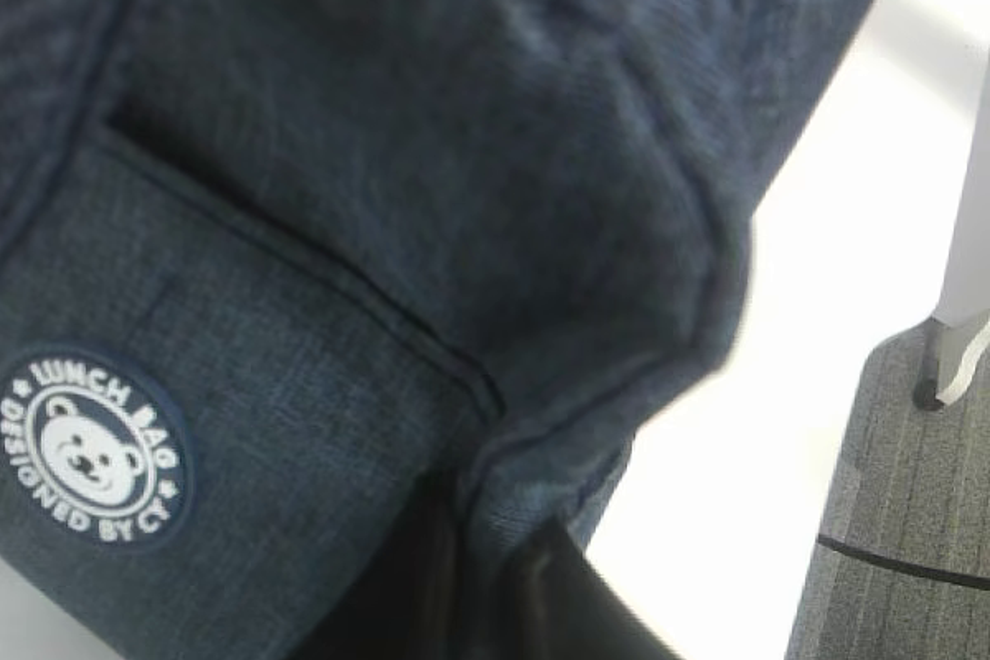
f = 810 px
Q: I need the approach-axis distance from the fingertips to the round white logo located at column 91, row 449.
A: About 1.5 centimetres.
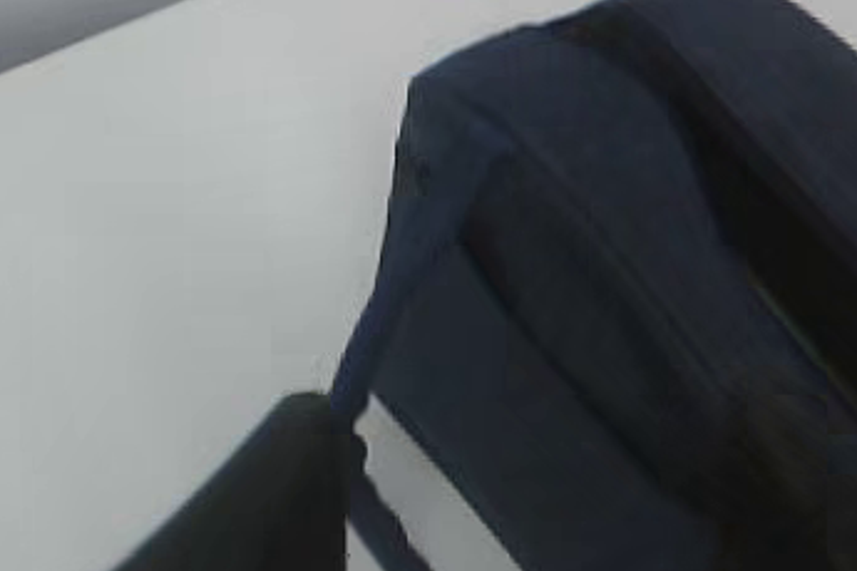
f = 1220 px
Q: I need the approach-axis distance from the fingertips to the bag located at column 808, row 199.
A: About 21.1 centimetres.
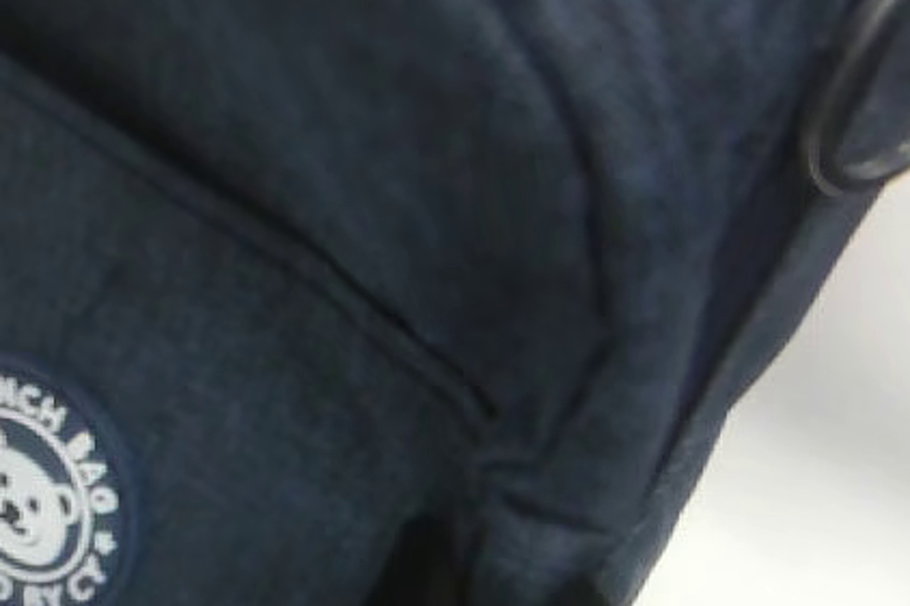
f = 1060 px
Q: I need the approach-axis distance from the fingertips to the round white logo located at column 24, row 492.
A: About 1.6 centimetres.
